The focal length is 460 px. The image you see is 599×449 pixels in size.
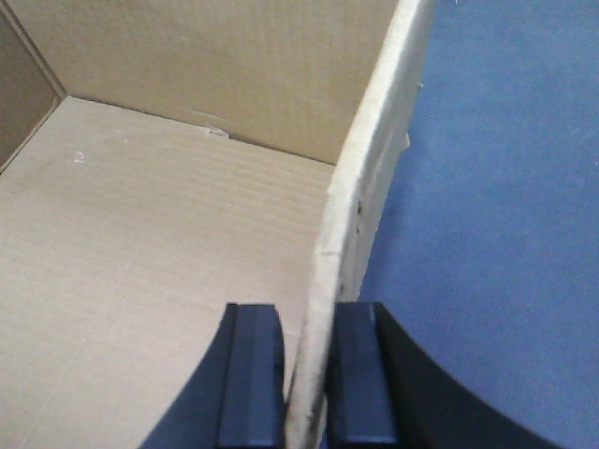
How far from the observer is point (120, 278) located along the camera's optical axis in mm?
295

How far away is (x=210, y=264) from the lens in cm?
30.1

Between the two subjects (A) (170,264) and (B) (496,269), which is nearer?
(A) (170,264)

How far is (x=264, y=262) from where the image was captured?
313 millimetres

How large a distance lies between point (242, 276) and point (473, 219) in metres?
0.309

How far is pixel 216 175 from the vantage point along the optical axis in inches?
13.34

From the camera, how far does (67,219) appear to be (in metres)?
0.330

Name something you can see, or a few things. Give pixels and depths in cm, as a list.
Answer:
- floor (140, 262): 29.8 cm

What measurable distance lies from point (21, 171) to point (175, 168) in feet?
0.392

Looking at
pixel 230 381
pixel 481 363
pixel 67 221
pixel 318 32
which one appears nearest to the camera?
pixel 230 381

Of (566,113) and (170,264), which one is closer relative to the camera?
(170,264)

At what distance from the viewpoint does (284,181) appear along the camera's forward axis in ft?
1.118

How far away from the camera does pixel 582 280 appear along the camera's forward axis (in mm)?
464

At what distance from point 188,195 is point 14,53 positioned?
0.546ft

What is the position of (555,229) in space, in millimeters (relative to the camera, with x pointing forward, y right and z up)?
(497, 272, -21)

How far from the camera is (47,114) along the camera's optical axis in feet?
1.262

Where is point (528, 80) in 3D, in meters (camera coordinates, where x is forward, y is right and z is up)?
(0.627, 0.307, 0.173)
